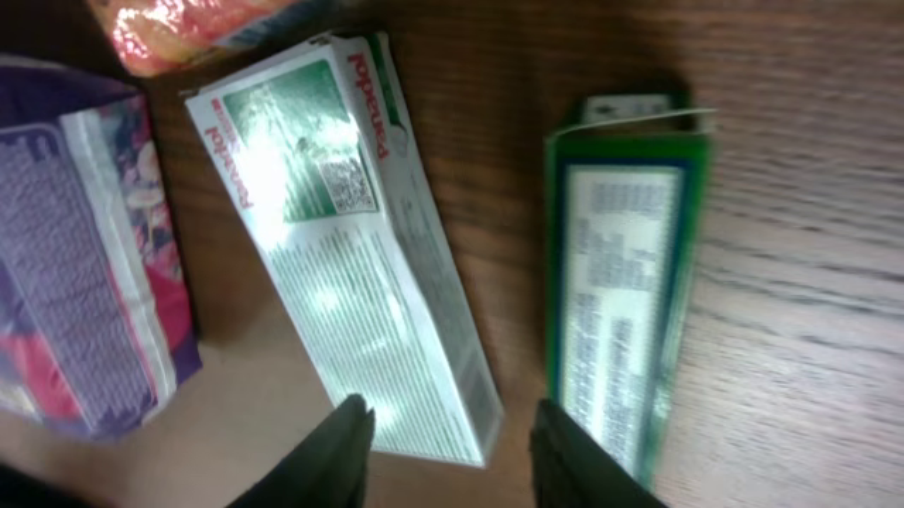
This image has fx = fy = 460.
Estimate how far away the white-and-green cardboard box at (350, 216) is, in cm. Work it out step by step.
Real size ≈ 12.1 cm
Edge pixels: (279, 54), (459, 465)
Size in the image = √((459 - 279)² + (465 - 54)²) = 449 px
Distance from the camera = focal length · real size / size in the image = 460 · 12.1 / 449 = 12.4 cm
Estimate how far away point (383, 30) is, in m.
0.11
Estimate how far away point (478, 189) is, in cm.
12.3
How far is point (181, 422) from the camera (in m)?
0.25
